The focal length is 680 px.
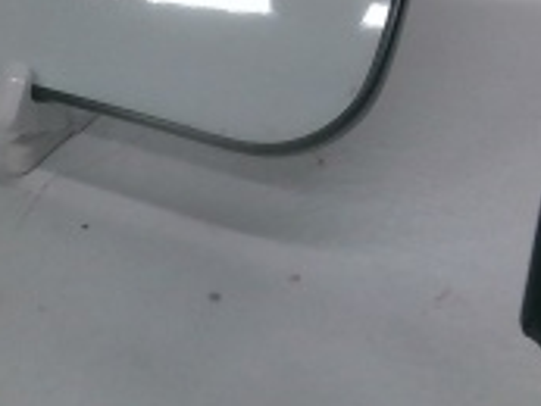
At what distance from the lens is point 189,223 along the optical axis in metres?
0.196

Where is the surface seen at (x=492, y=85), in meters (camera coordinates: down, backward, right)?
(-0.042, -0.255, 0.077)

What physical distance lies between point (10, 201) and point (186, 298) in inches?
2.63

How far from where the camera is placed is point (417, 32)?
0.925 ft

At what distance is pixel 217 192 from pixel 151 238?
0.027 m

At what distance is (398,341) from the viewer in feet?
0.559

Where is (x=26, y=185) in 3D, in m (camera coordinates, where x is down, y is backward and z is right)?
(-0.005, -0.205, -0.077)

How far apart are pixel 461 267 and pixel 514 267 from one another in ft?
0.044

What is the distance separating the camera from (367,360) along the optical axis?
16.6 cm

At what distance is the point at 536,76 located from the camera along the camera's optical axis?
0.260 meters

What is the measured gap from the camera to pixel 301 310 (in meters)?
0.175

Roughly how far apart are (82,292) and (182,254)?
0.029m

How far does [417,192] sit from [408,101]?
4.8 cm

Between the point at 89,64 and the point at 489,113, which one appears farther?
the point at 489,113

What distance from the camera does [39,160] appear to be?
0.212m

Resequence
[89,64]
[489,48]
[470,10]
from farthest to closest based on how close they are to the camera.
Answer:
[470,10] > [489,48] > [89,64]

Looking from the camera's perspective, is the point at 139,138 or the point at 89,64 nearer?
the point at 89,64

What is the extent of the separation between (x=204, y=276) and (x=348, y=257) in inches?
1.54

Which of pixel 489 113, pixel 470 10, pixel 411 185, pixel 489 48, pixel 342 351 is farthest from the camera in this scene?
pixel 470 10

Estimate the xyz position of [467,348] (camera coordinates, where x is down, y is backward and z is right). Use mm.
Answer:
(34, -170, 45)

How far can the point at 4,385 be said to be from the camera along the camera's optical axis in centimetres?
15.3

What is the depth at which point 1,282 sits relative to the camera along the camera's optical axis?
17.6 centimetres

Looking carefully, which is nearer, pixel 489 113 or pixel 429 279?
pixel 429 279
